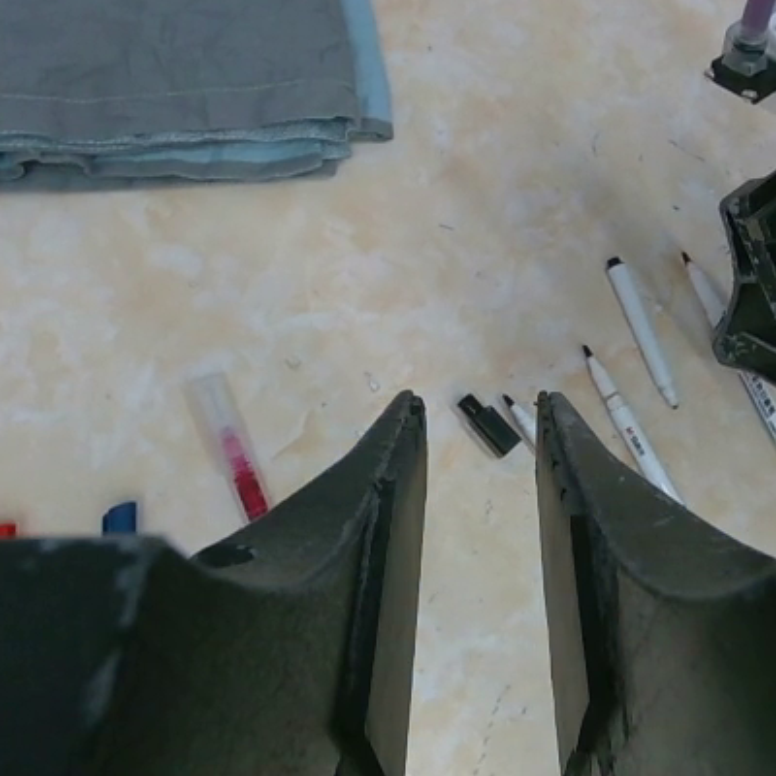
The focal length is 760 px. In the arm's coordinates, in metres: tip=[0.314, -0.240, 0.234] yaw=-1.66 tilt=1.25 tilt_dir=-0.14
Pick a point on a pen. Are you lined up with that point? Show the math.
Pen: at (617, 274)
Going straight down, the gripper lands at: (413, 527)
Gap right in the image ≈ 0.103 m
Gap up in the image ≈ 0.131 m
Image right, in the arm's axes = (cos(yaw), sin(yaw)) = (cos(-1.66), sin(-1.66)) = (-0.089, -0.996)
Image up, in the arm's axes = (-sin(yaw), cos(yaw)) = (0.996, -0.089)
Move = gap right × image right + gap up × image up = 0.103 × (-0.089, -0.996) + 0.131 × (0.996, -0.089) = (0.121, -0.114) m
Goal = tip + move = (0.314, -0.240) + (0.121, -0.114) = (0.435, -0.354) m
Length of the move = √(0.121² + (-0.114)²) = 0.166 m
Lined up (within 0.02 m)? 0.166 ≥ 0.02, so no
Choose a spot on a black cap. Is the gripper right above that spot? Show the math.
Black cap: at (489, 421)
Going straight down, the gripper lands at: (413, 527)
Gap right in the image ≈ 0.034 m
Gap up in the image ≈ 0.048 m
Image right, in the arm's axes = (cos(yaw), sin(yaw)) = (cos(-1.66), sin(-1.66)) = (-0.089, -0.996)
Image up, in the arm's axes = (-sin(yaw), cos(yaw)) = (0.996, -0.089)
Move = gap right × image right + gap up × image up = 0.034 × (-0.089, -0.996) + 0.048 × (0.996, -0.089) = (0.045, -0.038) m
Goal = tip + move = (0.314, -0.240) + (0.045, -0.038) = (0.359, -0.278) m
Length of the move = √(0.045² + (-0.038)²) = 0.059 m
Lined up (within 0.02 m)? 0.059 ≥ 0.02, so no
